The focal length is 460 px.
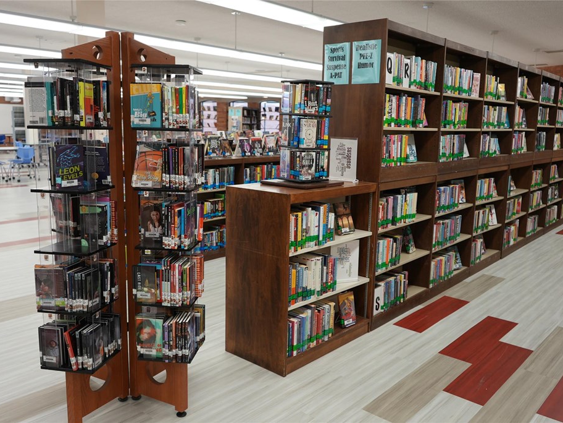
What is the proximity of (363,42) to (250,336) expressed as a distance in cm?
255

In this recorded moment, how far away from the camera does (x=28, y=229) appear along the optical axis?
309 inches

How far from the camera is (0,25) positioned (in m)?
9.29

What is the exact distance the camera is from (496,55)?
5.61m

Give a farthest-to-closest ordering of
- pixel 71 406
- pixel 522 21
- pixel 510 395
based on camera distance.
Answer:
pixel 522 21
pixel 510 395
pixel 71 406

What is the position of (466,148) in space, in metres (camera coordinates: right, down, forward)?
(2.24, -0.77, 5.60)

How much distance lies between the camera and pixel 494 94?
5829mm

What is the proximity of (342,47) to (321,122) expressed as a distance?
834 millimetres

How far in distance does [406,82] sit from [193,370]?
10.0ft

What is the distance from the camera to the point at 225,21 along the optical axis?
852cm

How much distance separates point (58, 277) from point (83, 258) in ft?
0.61

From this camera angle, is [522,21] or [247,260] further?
[522,21]

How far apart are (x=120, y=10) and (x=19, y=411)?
688 centimetres

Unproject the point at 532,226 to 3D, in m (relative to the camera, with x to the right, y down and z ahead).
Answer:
(4.24, 0.25, 7.80)

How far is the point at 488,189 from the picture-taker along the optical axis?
6.17 meters

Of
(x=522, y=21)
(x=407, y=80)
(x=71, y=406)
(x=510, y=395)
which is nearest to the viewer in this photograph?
(x=71, y=406)

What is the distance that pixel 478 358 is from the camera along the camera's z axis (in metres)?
3.72

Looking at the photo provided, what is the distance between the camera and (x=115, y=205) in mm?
2795

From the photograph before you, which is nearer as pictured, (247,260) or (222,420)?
(222,420)

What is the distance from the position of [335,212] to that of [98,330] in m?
2.09

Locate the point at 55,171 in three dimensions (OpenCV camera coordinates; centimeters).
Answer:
(-122, -21, 250)

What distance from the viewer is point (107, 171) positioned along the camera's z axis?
2705mm

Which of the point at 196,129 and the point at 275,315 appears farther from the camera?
the point at 275,315
